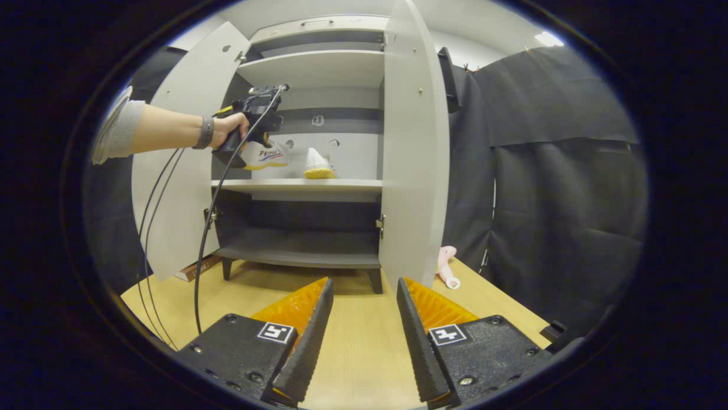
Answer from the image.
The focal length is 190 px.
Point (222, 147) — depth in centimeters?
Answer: ~24.6 centimetres.
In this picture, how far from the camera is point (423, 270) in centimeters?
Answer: ~18.6 centimetres.
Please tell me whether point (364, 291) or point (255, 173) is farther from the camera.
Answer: Point (255, 173).
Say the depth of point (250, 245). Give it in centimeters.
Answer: ~45.1 centimetres.
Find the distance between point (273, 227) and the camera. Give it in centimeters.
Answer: ~63.7 centimetres.
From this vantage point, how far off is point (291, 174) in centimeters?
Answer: ~66.6 centimetres.
